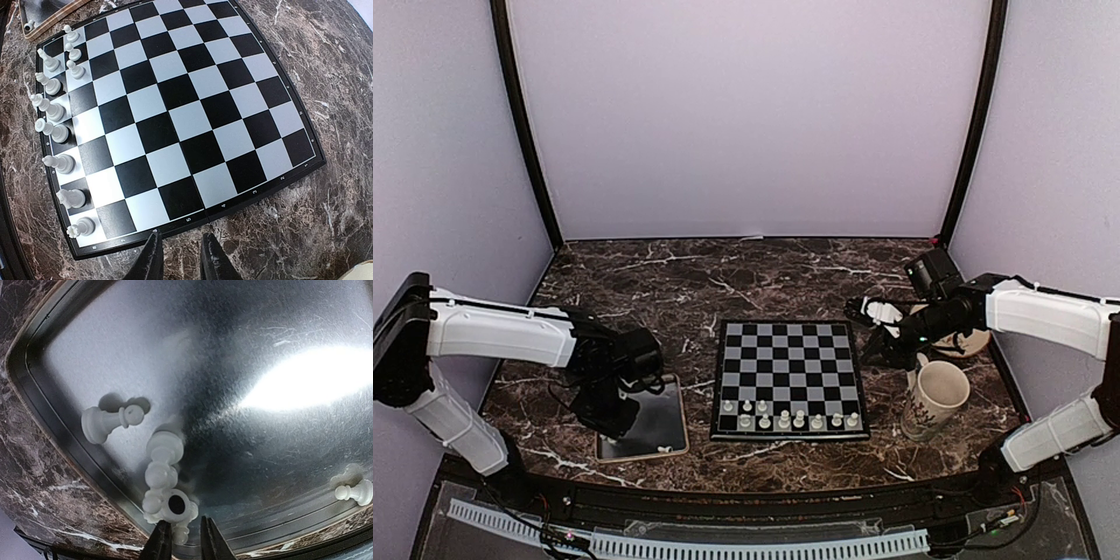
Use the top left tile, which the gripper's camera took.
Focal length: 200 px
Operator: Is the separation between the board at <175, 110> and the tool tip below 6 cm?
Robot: No
